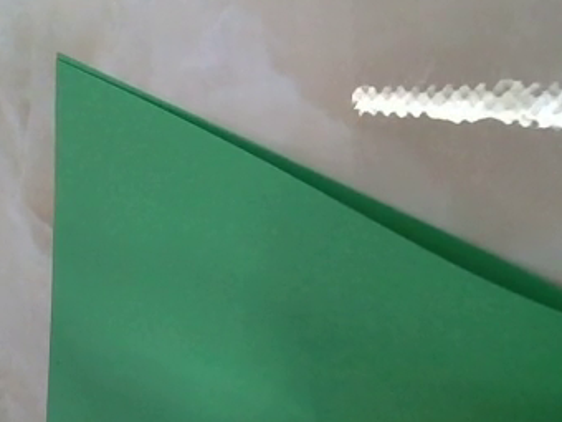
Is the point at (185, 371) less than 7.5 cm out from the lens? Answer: No
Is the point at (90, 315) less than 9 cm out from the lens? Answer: No
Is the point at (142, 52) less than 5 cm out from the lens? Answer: No
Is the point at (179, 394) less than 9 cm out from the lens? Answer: No
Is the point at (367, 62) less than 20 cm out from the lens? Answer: Yes
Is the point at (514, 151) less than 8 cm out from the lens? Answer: Yes
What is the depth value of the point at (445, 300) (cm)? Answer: 7 cm
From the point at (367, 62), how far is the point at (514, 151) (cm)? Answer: 2 cm
